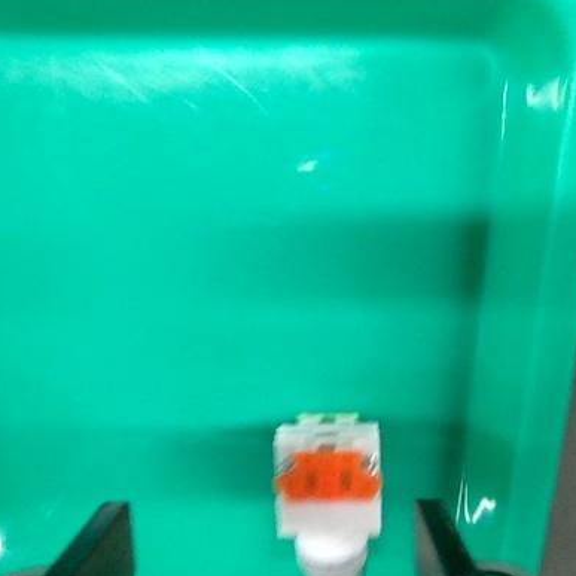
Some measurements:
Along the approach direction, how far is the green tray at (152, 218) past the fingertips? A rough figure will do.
39 mm
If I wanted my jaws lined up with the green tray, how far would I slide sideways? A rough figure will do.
left: 43 mm
